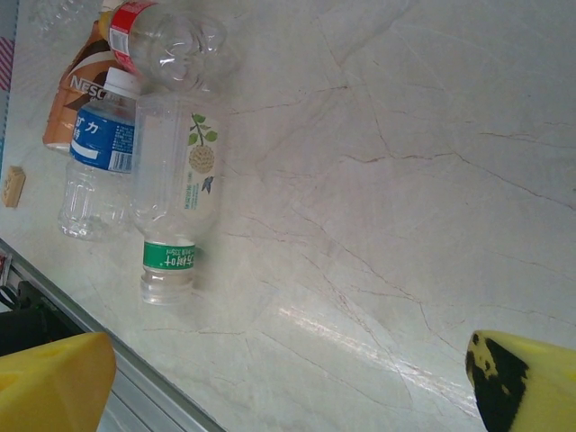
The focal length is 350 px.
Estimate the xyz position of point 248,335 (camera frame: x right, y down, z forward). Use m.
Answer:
(-0.027, 0.093, 0.277)

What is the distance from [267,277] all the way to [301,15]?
0.193 meters

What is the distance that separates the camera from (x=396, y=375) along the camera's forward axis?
0.210 m

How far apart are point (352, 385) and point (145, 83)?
12.22 inches

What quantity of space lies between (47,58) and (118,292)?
1.206ft

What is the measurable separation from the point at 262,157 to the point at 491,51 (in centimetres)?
15.9

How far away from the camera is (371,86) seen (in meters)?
0.222

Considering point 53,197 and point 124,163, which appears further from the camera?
point 53,197

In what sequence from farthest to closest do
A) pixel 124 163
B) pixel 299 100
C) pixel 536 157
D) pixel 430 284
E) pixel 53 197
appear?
pixel 53 197 > pixel 124 163 > pixel 299 100 > pixel 430 284 > pixel 536 157

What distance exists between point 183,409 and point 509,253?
0.967 feet

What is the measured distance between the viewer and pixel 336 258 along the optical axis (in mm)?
234

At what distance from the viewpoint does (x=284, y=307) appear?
25.7 cm

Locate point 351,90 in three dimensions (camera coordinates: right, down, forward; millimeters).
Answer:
(44, -83, 230)

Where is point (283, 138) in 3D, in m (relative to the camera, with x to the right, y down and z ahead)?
(-0.001, -0.058, 0.261)

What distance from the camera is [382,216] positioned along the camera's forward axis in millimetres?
216

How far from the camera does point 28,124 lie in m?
0.540

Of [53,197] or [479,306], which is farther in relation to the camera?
[53,197]

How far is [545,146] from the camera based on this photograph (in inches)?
6.70

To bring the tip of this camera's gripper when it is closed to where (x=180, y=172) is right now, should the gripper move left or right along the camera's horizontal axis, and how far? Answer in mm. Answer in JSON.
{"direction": "left", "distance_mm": 77}

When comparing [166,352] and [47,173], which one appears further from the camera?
[47,173]

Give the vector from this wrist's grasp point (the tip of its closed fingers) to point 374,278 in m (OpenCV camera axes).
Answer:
(0.055, 0.003, 0.126)

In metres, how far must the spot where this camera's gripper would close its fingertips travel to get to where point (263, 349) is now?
0.188

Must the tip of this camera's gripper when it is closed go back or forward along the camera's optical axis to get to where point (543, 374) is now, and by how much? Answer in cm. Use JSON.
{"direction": "back", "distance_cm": 2.6}

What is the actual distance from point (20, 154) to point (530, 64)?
0.662 meters

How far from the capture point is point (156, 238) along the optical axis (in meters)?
0.269

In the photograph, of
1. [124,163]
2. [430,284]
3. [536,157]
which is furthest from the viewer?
[124,163]

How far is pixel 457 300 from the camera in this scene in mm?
191
